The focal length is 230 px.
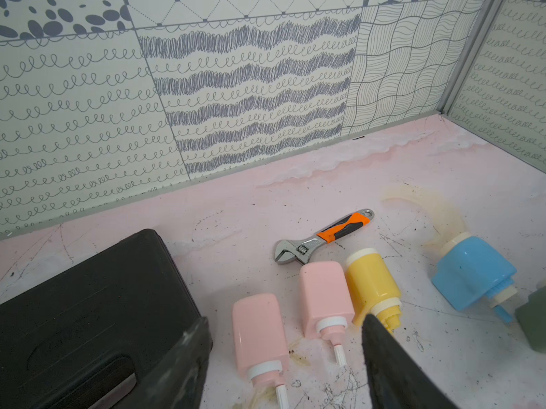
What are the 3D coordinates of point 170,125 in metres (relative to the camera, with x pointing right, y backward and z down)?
(-0.197, -0.453, -0.143)

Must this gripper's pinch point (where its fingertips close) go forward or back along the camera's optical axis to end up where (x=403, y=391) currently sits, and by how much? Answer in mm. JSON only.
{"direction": "back", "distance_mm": 33}

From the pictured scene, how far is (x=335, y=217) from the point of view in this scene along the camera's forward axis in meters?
0.432

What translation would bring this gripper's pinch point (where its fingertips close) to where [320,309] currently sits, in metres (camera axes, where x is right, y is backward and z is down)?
(0.047, -0.155, 0.060)

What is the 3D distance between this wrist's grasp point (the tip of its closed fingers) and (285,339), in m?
0.164

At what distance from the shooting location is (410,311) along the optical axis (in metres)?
0.316

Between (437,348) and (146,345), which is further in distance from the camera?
(437,348)

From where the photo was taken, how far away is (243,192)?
48.9 centimetres

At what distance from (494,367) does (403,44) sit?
1.989 feet

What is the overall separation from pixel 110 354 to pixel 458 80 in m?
0.969

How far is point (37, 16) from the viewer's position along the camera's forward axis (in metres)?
0.310

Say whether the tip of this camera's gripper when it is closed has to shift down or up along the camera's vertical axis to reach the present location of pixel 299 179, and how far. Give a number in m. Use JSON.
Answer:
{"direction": "up", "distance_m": 0.100}

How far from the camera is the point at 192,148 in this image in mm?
498

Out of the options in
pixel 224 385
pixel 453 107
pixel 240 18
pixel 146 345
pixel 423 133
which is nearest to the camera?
pixel 146 345

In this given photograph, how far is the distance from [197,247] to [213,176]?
0.631ft

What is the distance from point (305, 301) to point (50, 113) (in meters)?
0.468

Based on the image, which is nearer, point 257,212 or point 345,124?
point 257,212

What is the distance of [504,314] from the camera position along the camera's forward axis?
0.287m

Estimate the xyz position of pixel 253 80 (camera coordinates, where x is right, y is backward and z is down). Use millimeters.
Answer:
(-38, -454, -231)

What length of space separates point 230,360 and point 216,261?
137mm

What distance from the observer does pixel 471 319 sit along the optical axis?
30.4 cm

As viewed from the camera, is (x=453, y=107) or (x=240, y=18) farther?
(x=453, y=107)

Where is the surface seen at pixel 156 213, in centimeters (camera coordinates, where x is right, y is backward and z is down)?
(-22.5, -46.2, 1.6)

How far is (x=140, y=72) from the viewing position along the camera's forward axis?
15.08 inches

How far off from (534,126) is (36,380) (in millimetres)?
997

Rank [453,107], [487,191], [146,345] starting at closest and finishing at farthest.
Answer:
1. [146,345]
2. [487,191]
3. [453,107]

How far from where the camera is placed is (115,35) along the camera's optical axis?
13.60 inches
